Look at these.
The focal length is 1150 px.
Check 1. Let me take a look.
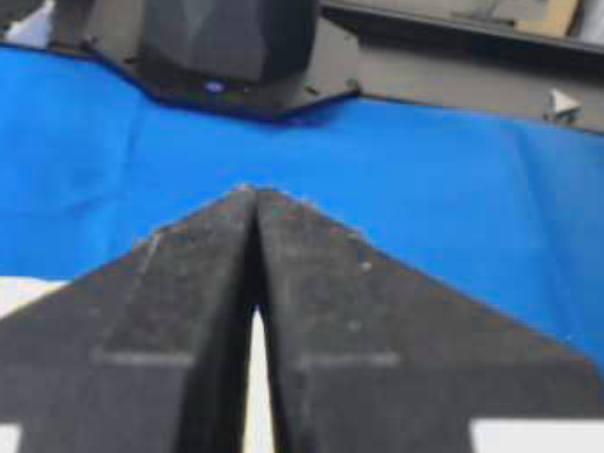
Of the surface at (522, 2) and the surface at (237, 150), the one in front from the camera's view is the surface at (237, 150).
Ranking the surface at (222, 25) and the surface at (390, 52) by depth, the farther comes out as the surface at (390, 52).
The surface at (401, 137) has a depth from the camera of 0.766 m.
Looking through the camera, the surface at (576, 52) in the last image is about 0.925 m away.
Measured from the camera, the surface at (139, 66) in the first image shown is 0.745 m away.
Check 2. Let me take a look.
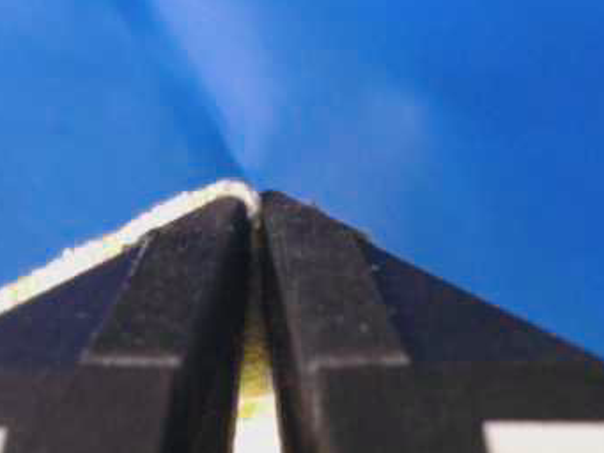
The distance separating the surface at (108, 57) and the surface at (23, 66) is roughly 0.021 m.
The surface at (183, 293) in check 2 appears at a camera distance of 0.105 m.
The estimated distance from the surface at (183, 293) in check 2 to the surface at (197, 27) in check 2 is 0.184 m.
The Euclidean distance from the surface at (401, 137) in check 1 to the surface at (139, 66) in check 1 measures 0.179 m.
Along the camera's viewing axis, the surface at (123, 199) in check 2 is 0.270 m out.
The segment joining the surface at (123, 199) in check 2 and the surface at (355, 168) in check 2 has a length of 0.055 m.
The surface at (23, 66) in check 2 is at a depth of 0.279 m.
